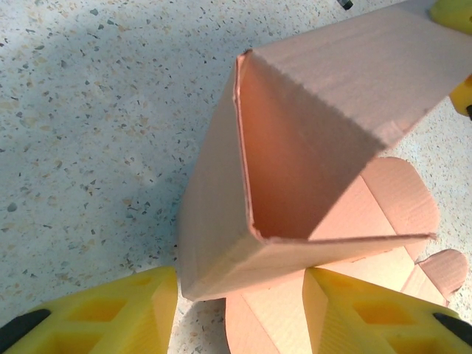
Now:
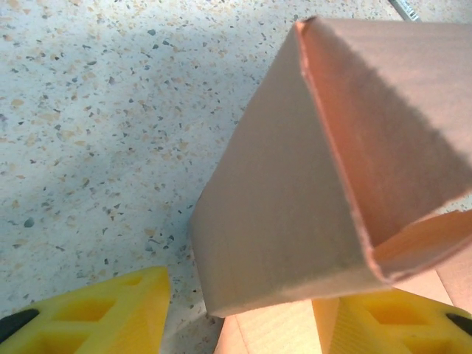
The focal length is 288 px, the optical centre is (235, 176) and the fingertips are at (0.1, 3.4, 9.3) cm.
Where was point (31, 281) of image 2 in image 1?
[26, 258]
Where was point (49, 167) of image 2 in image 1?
[19, 153]
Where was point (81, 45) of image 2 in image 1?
[24, 29]
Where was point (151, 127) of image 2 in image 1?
[111, 107]
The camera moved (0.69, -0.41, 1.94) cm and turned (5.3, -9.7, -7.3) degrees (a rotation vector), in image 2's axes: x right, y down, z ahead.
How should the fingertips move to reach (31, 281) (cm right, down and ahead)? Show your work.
Match in image 1: (26, 258)
Lens distortion: small
Without the rotation = (26, 258) rotated by (-5.3, 9.7, 7.3) degrees = (79, 255)
Shift in x = 79 - 31 = 48 px
Pixels from centre = 79 - 235 = -156 px
Depth = (focal length * move right - pixels from centre * move ahead) / shift = (288 * 0.69 - (-156) * 1.94) / 48 = (198.72 - (-302.64)) / 48 = 501.36 / 48 = 10.4 cm
Right of the camera: about -7.5 cm
Down from the camera: about 3.9 cm
Offset = (right, down, depth) - fingertips = (-7.5, 3.9, 10.4) - (0.1, 3.4, 9.3) = (-7.6, 0.5, 1.1) cm
Between the fingers? no
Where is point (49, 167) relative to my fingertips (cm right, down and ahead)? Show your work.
Match in image 1: (19, 153)
Lens distortion: small
Without the rotation = (19, 153) rotated by (-5.3, 9.7, 7.3) degrees = (91, 159)
Shift in x = 91 - 49 = 42 px
Pixels from centre = 91 - 235 = -144 px
Depth = (focal length * move right - pixels from centre * move ahead) / shift = (288 * 0.69 - (-144) * 1.94) / 42 = (198.72 - (-279.36)) / 42 = 478.08 / 42 = 11.4 cm
Right of the camera = (x - centre x) * depth / focal length = (49 - 235) * 11.4 / 288 = -7.4 cm
Down from the camera = (y - centre y) * depth / focal length = (167 - 176) * 11.4 / 288 = -0.4 cm
Offset = (right, down, depth) - fingertips = (-7.4, -0.4, 11.4) - (0.1, 3.4, 9.3) = (-7.5, -3.8, 2.1) cm
Between the fingers? no
